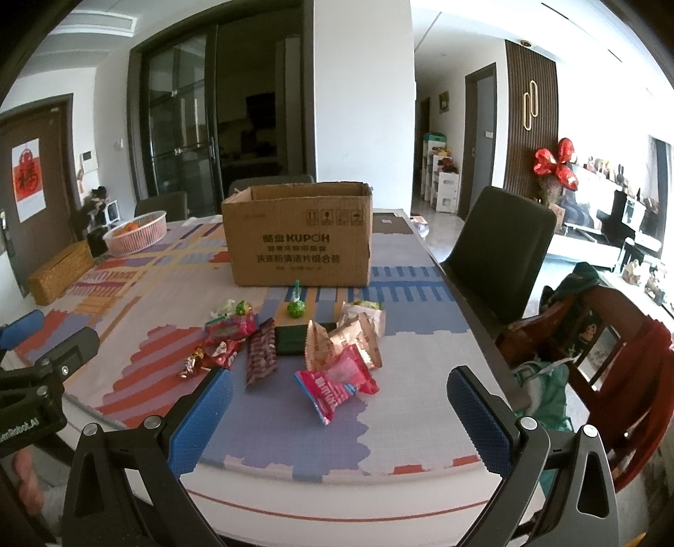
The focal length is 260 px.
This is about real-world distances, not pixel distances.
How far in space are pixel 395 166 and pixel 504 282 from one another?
108.0cm

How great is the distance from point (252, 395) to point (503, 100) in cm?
296.7

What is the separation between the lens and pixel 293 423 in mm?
223

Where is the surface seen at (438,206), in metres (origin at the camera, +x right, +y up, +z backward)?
(1.426, 1.214, -3.473)

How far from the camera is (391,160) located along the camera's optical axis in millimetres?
1422

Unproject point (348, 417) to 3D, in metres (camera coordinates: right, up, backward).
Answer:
(0.007, -0.124, -0.230)

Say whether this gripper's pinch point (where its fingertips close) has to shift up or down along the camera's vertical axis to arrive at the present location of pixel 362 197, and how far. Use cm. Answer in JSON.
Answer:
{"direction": "up", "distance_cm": 16.5}

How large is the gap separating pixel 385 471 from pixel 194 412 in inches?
6.96

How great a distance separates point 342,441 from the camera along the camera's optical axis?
20.5 centimetres

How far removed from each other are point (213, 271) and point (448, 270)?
0.794m

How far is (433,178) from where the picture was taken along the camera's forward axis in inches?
137.54

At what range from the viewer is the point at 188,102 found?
4.221 ft

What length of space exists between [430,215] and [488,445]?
3.688m

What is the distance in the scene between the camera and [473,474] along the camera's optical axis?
164mm

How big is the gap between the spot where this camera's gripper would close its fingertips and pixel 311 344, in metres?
0.154

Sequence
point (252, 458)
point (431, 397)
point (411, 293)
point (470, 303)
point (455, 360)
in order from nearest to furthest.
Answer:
point (252, 458) < point (431, 397) < point (455, 360) < point (411, 293) < point (470, 303)

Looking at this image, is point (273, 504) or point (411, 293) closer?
point (273, 504)

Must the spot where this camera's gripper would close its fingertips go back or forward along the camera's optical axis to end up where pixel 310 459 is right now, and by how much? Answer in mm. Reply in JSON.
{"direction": "forward", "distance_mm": 59}

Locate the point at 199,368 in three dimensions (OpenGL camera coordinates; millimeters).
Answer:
(-176, -97, -277)

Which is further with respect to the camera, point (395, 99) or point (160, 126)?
point (160, 126)

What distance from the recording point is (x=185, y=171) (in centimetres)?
160.3

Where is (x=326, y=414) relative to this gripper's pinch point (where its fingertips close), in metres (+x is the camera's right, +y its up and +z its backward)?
(-0.015, -0.080, -0.095)

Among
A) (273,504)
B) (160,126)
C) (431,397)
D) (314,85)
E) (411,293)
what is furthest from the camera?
(160,126)

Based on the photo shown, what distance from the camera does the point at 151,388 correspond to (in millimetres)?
242

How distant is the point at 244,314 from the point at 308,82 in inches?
59.14

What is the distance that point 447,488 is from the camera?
0.158m

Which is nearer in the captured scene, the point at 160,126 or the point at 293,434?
the point at 293,434
